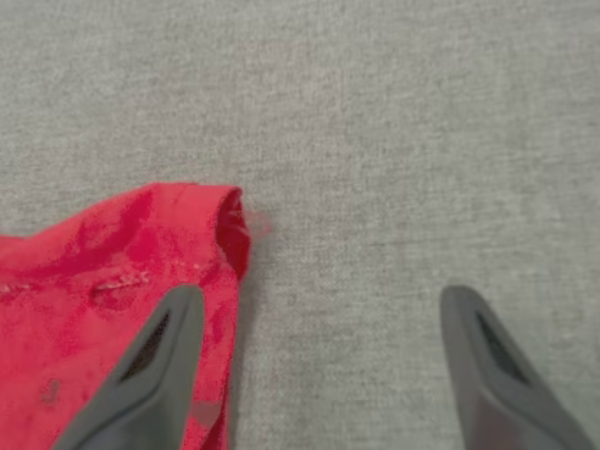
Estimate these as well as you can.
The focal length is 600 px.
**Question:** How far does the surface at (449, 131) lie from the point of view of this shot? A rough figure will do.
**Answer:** That's 0.16 metres.

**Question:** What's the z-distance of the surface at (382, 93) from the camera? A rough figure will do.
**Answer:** It's 0.17 metres away.

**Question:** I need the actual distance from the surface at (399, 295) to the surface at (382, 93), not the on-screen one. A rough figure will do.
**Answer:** That's roughly 0.06 metres.

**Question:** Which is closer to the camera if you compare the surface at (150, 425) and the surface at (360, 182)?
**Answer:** The closer one is the surface at (150, 425).

